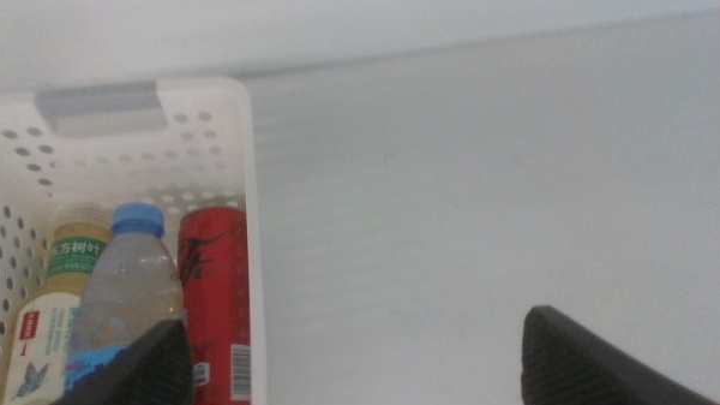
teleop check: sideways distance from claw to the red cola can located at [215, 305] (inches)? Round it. left: 3
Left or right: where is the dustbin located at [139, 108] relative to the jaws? left
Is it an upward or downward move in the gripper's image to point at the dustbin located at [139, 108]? up
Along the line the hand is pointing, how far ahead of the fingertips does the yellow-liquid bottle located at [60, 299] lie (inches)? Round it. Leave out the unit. 8
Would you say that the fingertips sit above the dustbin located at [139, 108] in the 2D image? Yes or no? No
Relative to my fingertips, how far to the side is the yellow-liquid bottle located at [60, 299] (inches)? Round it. left: 7
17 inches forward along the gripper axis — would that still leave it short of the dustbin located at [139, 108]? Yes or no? No
